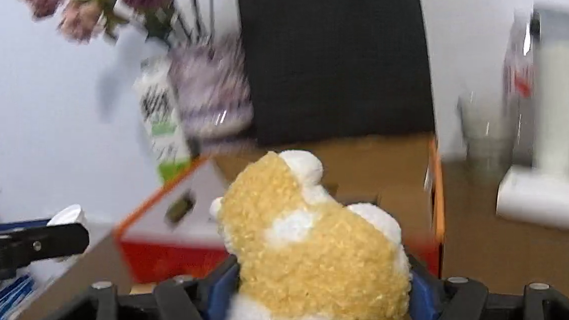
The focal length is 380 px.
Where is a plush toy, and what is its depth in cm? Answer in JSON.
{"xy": [325, 270], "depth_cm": 11.1}
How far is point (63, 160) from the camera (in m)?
0.885
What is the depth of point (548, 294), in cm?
7.9
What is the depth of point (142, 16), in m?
0.502
